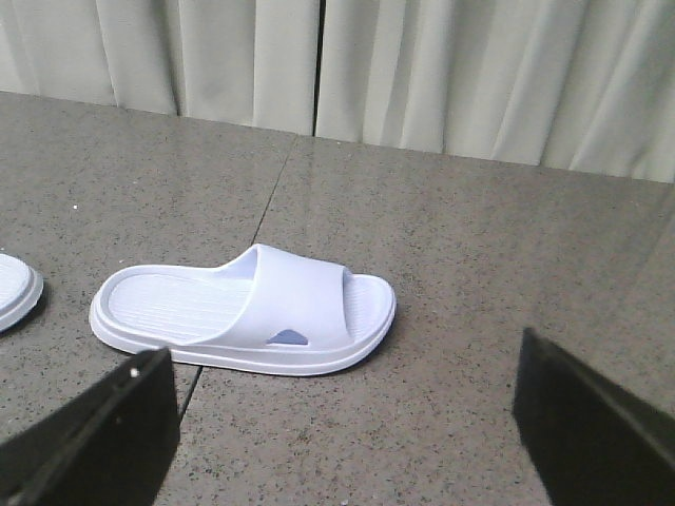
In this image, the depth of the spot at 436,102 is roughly 71 cm.
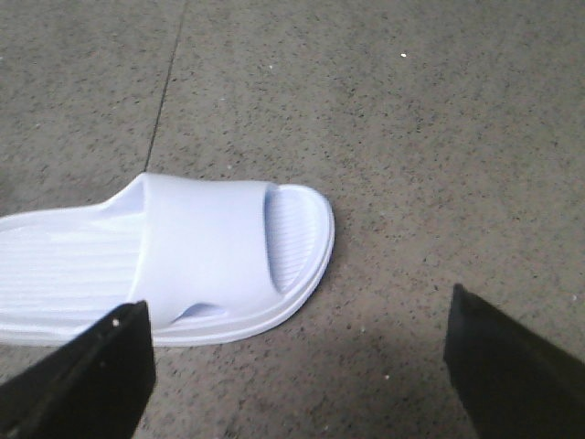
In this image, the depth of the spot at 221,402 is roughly 27 cm.
